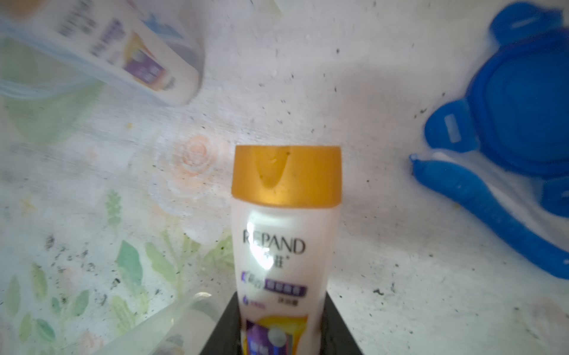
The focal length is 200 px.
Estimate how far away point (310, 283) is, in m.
0.074
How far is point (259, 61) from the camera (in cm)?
17.6
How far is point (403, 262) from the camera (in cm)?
14.5
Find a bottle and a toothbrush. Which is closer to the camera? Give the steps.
Bottle: at (286, 245), depth ≈ 7.2 cm
Toothbrush: at (492, 199), depth ≈ 12.3 cm
Compare the depths: 7.2 < 12.3
Closer to the camera: bottle
